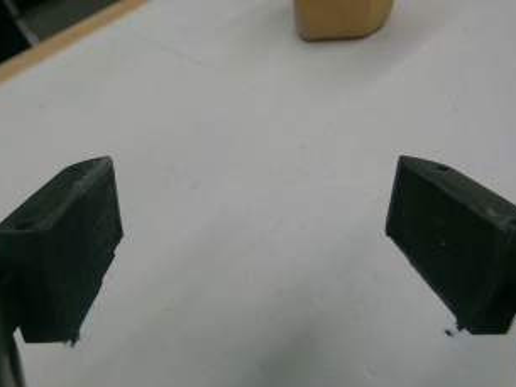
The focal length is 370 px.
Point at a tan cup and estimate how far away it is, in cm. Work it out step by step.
Location: (329, 19)
Endpoints: (296, 20), (384, 20)
Apparent size = 384 - 296 = 88 px
Real size ~ 6.1 cm
Depth = focal length * real size / apparent size = 370 * 6.1 / 88 = 25.6 cm
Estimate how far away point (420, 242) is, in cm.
9.4
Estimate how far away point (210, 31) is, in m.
0.315
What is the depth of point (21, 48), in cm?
145.1
